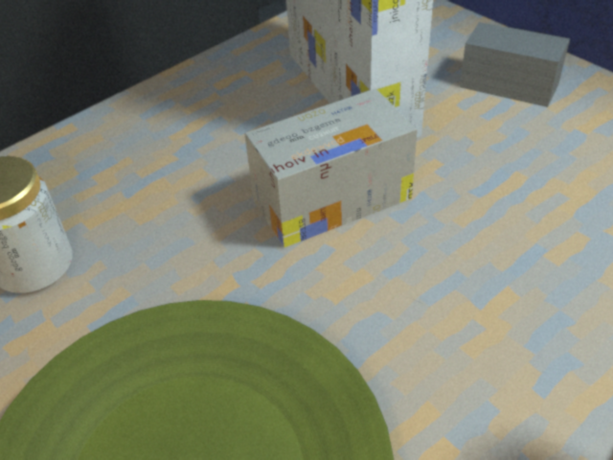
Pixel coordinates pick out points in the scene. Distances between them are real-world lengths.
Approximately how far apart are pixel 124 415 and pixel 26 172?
0.661 feet

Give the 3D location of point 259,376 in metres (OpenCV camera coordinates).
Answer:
(-0.034, 0.105, 0.519)

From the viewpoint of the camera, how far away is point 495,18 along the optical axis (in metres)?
0.849

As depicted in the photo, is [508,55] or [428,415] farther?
[508,55]

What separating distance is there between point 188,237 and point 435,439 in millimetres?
272

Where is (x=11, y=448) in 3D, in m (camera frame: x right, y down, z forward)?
(-0.197, 0.146, 0.474)

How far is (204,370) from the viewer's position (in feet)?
1.725

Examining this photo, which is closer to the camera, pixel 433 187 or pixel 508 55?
pixel 433 187

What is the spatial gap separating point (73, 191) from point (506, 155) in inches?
16.15

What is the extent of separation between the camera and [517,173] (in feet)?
2.187

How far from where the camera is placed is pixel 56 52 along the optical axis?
1029mm

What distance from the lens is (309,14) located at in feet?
2.379

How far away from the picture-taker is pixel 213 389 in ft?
1.693

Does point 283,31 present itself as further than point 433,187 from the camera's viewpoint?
Yes

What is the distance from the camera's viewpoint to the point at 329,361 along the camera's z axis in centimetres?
50.9

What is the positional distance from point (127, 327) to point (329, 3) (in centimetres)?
34.8

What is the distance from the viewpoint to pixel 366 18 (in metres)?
0.605
